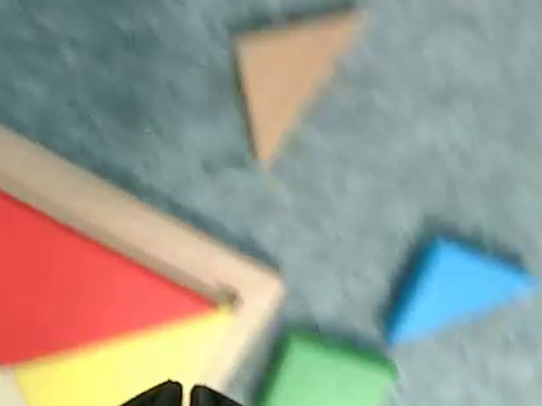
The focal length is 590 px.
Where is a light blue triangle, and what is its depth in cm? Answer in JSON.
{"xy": [448, 288], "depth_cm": 17.4}
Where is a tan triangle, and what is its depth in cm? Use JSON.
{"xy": [284, 70], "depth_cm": 15.7}
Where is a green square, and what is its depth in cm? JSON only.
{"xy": [328, 396], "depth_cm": 18.4}
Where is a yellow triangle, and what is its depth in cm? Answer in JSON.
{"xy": [118, 374], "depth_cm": 18.1}
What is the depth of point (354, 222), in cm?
17.7
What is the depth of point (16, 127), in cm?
16.9
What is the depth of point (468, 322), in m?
0.186
